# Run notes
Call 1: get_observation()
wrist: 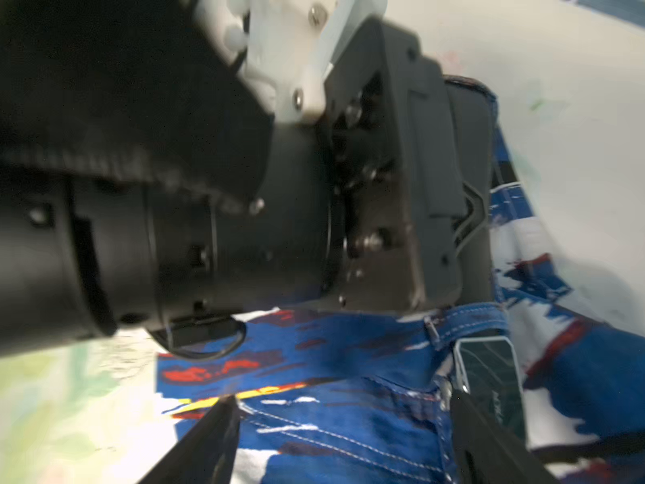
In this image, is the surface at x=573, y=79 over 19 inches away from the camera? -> no
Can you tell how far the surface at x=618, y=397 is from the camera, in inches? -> 4.9 inches
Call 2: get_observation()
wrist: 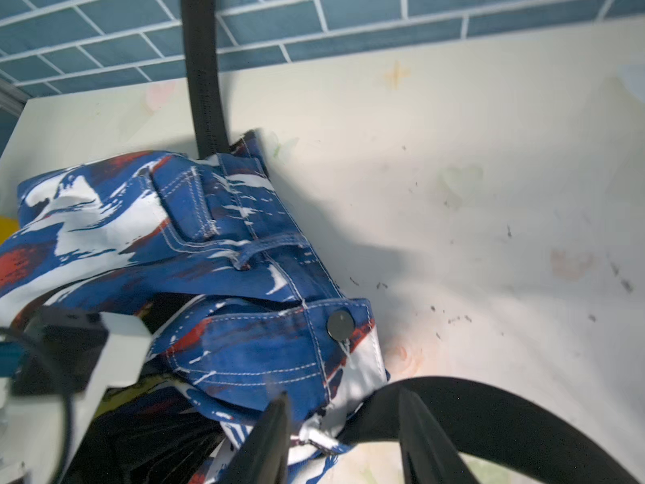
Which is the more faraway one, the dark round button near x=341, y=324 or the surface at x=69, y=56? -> the surface at x=69, y=56
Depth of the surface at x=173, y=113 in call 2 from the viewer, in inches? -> 15.8 inches
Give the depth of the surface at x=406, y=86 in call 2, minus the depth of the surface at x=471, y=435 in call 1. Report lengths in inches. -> 8.8 inches
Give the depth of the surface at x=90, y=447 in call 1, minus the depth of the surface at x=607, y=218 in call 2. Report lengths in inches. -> 1.5 inches
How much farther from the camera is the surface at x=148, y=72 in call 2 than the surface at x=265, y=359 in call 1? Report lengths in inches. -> 10.7 inches
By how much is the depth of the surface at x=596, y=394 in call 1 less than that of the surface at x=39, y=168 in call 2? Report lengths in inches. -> 12.9 inches
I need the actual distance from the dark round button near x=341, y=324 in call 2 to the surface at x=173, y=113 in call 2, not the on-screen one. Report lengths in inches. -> 15.5 inches
